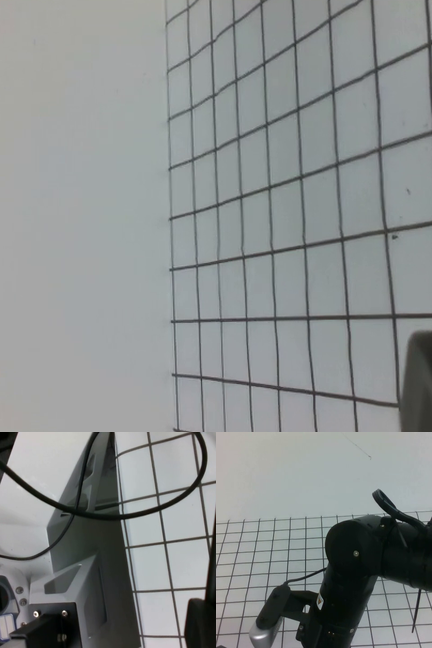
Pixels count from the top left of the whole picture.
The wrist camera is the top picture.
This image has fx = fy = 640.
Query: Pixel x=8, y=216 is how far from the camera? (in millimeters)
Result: 525 millimeters
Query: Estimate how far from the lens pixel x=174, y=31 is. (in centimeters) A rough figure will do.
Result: 64 centimeters
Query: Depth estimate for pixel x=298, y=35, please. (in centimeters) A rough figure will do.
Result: 46 centimeters
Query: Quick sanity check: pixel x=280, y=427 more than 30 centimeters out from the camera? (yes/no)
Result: yes
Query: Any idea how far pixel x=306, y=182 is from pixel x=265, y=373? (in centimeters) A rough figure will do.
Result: 14 centimeters
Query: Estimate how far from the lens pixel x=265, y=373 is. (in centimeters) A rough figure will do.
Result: 46 centimeters
